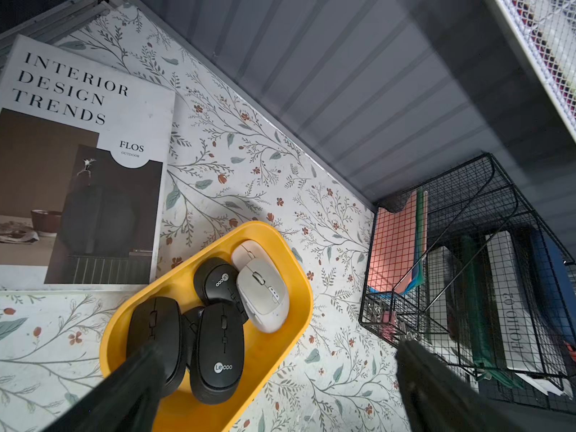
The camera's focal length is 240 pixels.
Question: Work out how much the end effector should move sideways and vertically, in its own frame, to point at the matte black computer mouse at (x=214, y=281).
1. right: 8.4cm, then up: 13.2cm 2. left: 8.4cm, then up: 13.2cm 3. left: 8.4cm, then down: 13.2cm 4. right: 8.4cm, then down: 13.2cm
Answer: 3

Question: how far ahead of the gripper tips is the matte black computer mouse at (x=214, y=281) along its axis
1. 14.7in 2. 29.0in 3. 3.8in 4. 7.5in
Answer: 4

